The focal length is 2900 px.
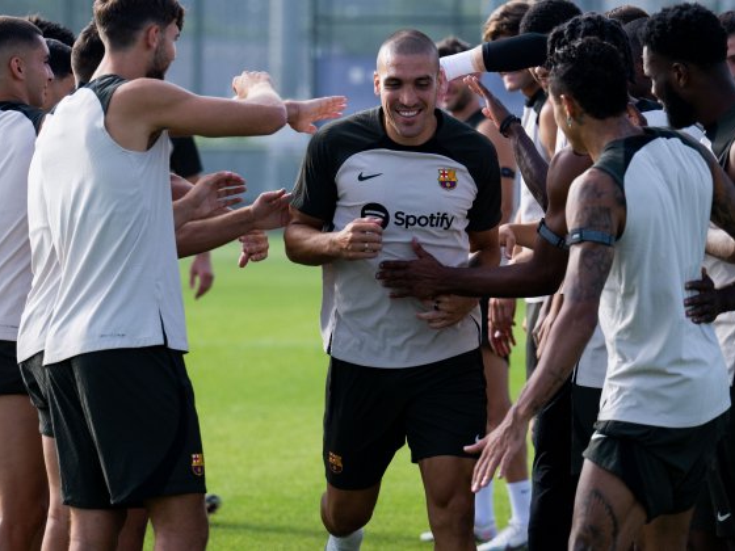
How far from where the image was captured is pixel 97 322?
1123 centimetres

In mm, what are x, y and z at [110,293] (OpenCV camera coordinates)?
(-997, 69, 11250)

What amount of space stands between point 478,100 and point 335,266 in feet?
22.3

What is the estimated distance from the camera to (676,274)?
33.4 ft

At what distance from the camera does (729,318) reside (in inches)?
476

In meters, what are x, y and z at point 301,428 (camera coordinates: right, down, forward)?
(-0.57, 1.31, 24.78)

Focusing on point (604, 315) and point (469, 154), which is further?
point (469, 154)

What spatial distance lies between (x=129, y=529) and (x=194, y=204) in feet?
4.84

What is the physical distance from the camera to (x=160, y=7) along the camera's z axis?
38.2 ft

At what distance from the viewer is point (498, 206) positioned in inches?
543

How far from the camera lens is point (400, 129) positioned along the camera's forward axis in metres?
13.3

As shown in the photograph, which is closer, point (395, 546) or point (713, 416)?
point (713, 416)

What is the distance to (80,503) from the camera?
11.5 m

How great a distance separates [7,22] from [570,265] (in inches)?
174

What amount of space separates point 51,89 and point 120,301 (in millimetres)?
4009

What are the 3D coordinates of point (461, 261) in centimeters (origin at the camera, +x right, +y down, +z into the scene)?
(44, -7, 1367)

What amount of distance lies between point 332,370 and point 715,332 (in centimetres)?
253

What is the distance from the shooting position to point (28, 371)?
12.2m

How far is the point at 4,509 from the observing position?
42.3 ft

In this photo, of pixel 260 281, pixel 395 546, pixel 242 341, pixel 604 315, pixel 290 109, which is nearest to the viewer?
pixel 604 315

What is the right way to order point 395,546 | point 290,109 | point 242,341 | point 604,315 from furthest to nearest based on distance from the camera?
point 242,341
point 395,546
point 290,109
point 604,315

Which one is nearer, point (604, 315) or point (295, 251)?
point (604, 315)

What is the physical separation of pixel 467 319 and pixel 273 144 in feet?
218
